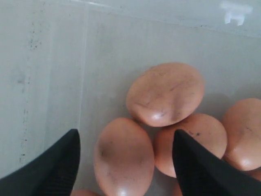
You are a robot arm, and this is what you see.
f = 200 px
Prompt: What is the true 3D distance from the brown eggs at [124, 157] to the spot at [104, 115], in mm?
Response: 52 mm.

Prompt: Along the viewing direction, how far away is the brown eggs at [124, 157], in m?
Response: 0.12 m.

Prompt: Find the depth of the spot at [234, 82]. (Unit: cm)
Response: 19 cm.

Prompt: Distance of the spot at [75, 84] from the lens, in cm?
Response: 16 cm.

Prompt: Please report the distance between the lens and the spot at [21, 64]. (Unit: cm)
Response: 15 cm.

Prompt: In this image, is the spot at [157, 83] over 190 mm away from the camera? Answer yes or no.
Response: No.

